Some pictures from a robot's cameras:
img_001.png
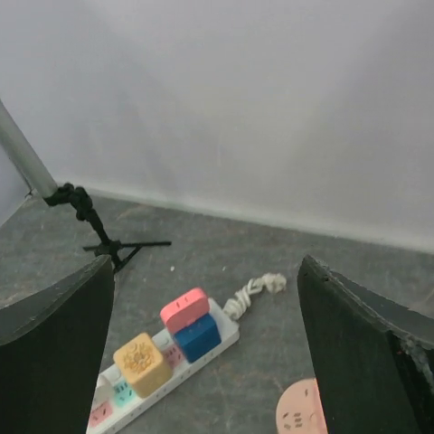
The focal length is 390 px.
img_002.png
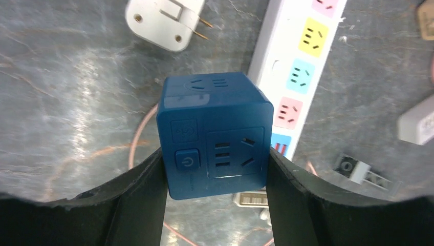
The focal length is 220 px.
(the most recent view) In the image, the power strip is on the right.
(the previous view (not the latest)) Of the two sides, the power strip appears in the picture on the left.
